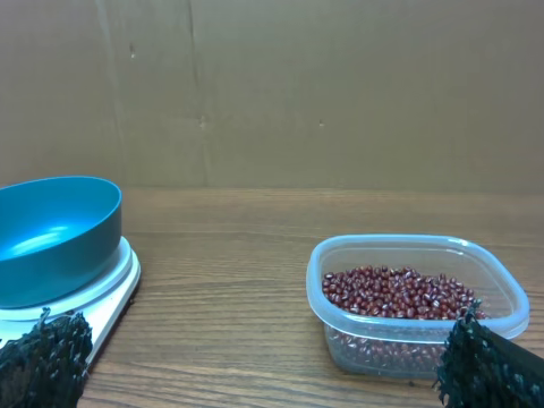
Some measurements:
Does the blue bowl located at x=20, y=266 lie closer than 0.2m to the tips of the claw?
nope
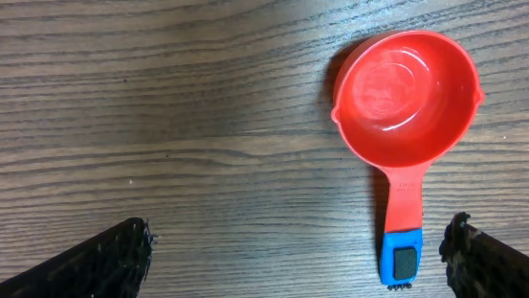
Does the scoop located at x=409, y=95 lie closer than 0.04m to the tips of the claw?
nope
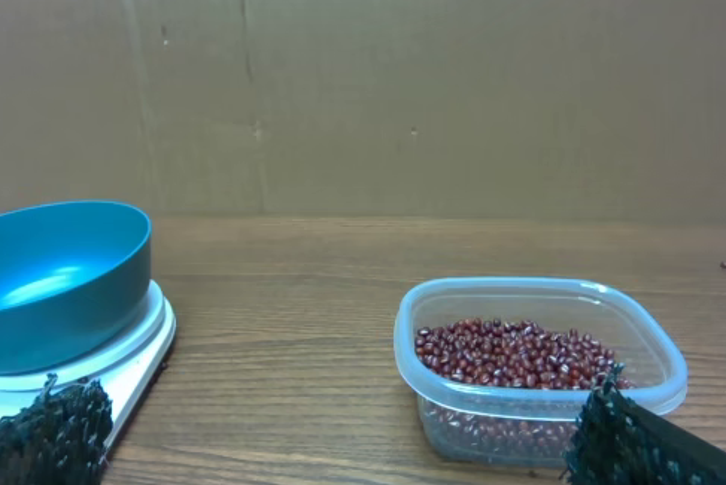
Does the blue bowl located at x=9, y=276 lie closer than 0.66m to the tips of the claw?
yep
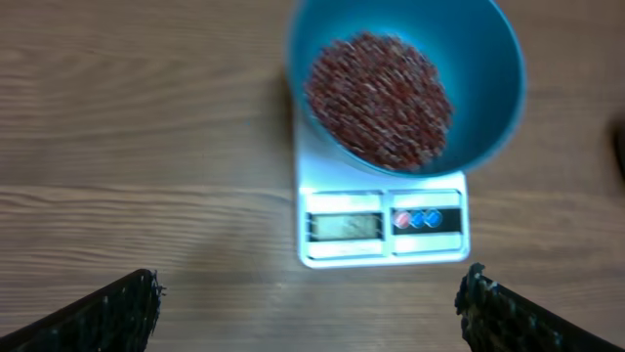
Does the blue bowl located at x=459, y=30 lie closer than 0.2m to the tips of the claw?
nope
